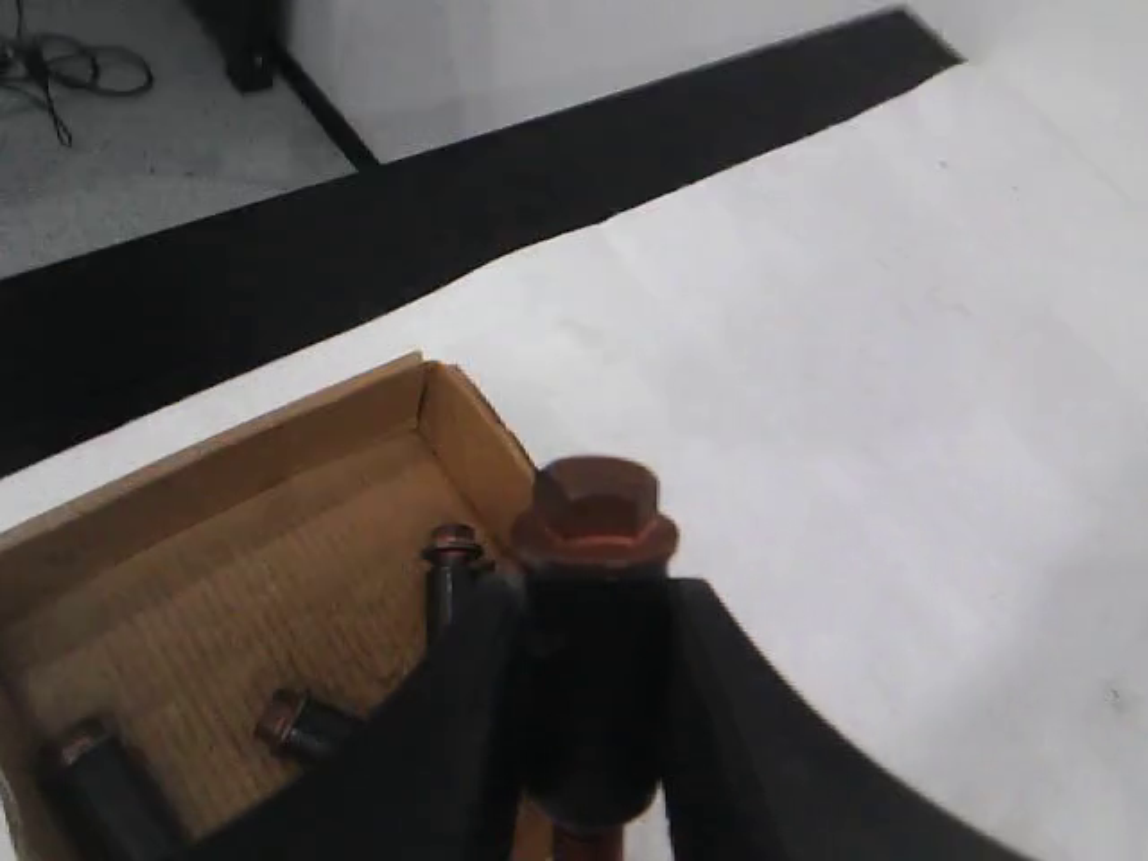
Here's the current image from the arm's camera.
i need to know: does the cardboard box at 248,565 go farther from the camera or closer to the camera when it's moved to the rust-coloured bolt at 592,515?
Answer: Closer
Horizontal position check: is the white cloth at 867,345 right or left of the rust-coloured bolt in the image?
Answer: Right
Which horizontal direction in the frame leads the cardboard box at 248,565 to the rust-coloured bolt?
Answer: Right
